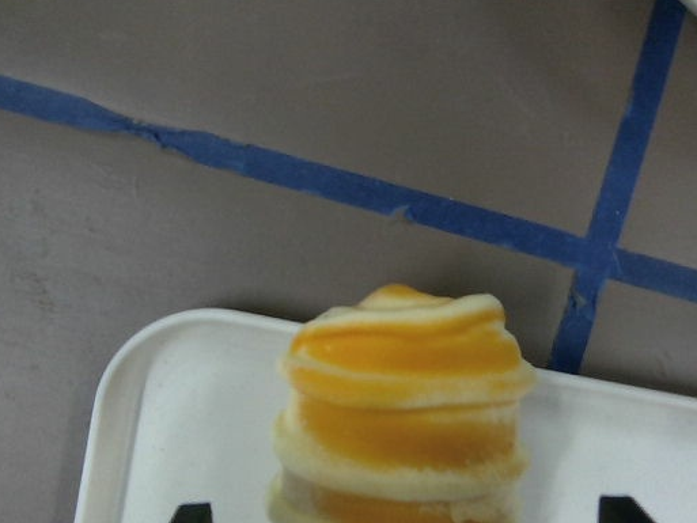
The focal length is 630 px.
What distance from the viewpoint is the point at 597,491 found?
7.67 inches

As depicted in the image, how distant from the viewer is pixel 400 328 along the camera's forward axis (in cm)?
15.0

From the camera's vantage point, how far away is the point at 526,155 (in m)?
0.195

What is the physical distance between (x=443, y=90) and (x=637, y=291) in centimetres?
8.7

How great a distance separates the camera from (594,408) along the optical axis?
194 mm

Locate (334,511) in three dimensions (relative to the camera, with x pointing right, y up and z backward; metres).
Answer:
(-0.003, -0.058, -0.146)

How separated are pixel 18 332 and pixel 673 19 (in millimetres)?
224

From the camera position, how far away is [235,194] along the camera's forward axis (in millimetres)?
197

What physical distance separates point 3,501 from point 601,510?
0.180m

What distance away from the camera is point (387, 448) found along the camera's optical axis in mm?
145

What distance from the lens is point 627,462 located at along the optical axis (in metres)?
0.194

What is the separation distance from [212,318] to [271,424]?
3.8 centimetres

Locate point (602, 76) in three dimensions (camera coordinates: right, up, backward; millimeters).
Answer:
(77, 56, -194)

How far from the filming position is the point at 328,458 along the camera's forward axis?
14.7 centimetres

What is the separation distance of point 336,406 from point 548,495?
0.089 meters

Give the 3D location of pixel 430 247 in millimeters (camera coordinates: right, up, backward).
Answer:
(25, 4, -196)

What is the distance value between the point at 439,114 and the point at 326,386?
9.4cm

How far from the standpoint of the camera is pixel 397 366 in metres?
0.148
